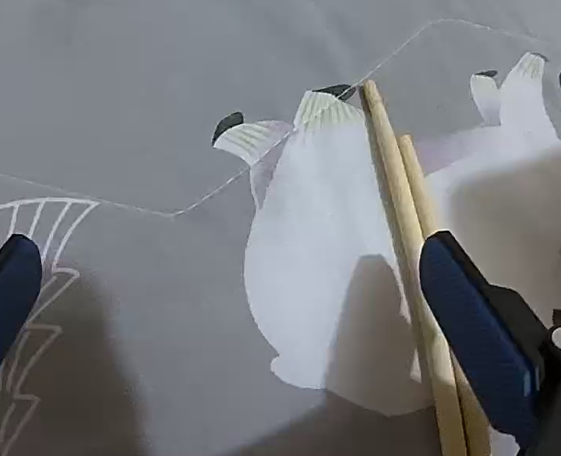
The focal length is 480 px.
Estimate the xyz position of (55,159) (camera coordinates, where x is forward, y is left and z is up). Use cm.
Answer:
(14.0, 7.1, 1.9)

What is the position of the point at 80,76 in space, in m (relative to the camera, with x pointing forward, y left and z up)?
(0.155, 0.071, 0.052)

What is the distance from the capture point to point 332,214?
14.3 cm

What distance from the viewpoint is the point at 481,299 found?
90mm

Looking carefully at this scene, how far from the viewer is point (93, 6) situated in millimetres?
171

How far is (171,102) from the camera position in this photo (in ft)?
0.509

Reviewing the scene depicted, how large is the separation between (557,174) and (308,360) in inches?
4.39

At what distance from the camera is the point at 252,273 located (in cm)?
13.2

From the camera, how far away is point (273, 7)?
0.182 m

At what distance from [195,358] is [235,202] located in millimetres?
48

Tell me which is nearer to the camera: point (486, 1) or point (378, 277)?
point (378, 277)

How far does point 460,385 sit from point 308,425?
4.2 cm

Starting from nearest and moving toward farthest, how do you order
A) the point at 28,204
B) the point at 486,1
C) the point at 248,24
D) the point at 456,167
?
the point at 28,204, the point at 456,167, the point at 248,24, the point at 486,1

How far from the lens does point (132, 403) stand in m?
0.112

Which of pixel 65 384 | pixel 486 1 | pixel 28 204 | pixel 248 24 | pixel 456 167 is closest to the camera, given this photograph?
pixel 65 384

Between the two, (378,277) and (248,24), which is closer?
(378,277)

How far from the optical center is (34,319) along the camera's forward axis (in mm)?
117

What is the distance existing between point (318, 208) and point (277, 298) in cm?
3.1

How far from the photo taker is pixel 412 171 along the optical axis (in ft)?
0.495

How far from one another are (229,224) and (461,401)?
0.083 meters

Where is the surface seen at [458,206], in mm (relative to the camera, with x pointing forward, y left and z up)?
(148, -57, 5)

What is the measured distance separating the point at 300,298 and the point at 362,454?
4.6 cm

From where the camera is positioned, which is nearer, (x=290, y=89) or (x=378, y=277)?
(x=378, y=277)
